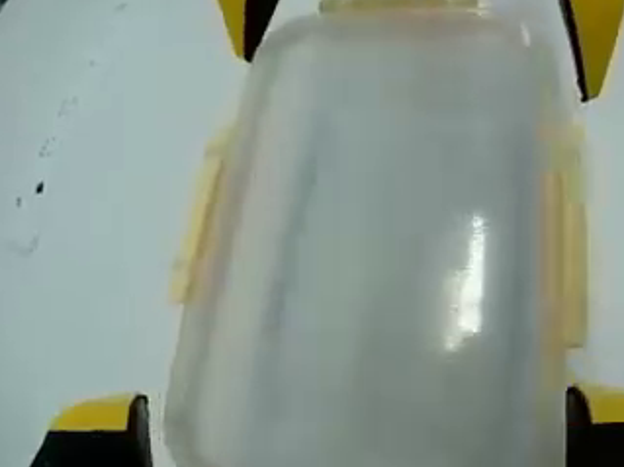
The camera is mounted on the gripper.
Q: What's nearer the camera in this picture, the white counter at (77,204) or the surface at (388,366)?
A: the surface at (388,366)
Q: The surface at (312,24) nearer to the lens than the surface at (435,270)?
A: no
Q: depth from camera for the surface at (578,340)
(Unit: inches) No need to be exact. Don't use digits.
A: six inches
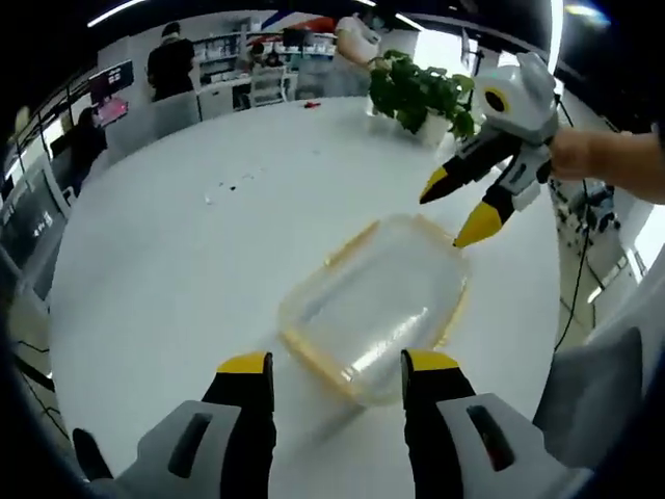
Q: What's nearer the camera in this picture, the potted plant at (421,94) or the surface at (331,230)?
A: the surface at (331,230)
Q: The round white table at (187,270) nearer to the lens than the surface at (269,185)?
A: yes
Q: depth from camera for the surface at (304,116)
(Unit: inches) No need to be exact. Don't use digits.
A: twenty-six inches
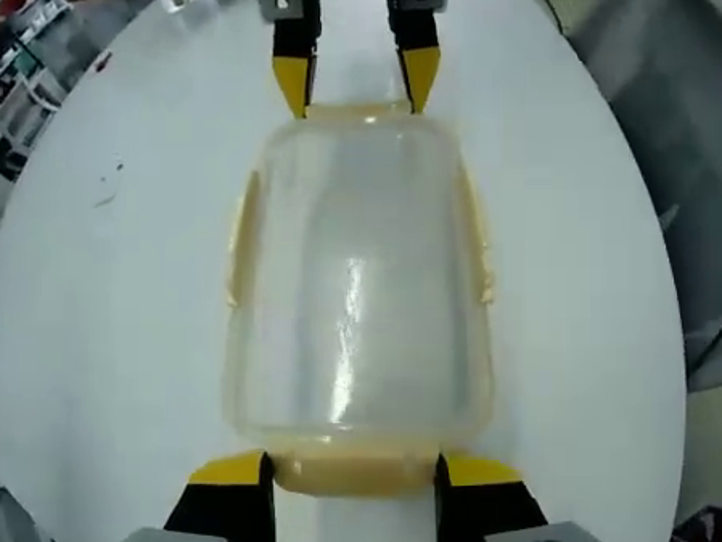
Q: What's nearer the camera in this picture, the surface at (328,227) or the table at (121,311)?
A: the surface at (328,227)
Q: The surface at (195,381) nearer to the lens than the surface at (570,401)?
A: no
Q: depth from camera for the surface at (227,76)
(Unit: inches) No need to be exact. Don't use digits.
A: fifteen inches
